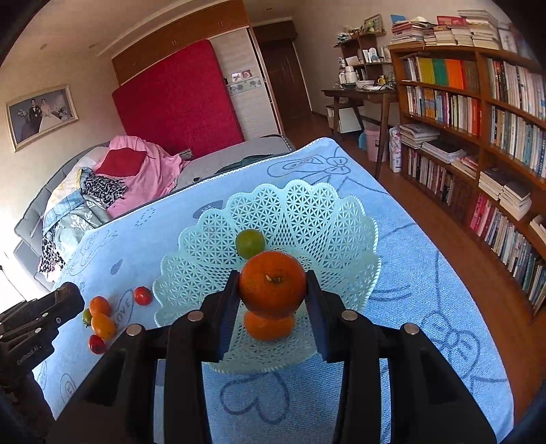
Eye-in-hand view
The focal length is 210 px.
The spot at pixel [157, 153] lies at roughly 6.0 feet from the camera.
Seen from the camera, of the spot at pixel [214, 309] and the spot at pixel [220, 133] the further one is the spot at pixel [220, 133].
The spot at pixel [157, 153] and the spot at pixel [220, 133] are 3.9 feet apart.
Along the camera's viewing axis, the spot at pixel [307, 66] is 11.9 feet out.
